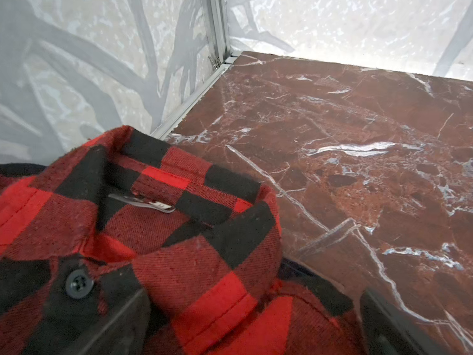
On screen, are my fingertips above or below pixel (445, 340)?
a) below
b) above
b)

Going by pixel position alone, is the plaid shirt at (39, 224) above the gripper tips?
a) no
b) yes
b)

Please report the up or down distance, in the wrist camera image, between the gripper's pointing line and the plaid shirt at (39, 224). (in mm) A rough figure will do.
13 mm up

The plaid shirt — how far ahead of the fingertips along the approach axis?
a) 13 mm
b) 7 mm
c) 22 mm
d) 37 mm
d)

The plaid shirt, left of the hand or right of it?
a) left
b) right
a)

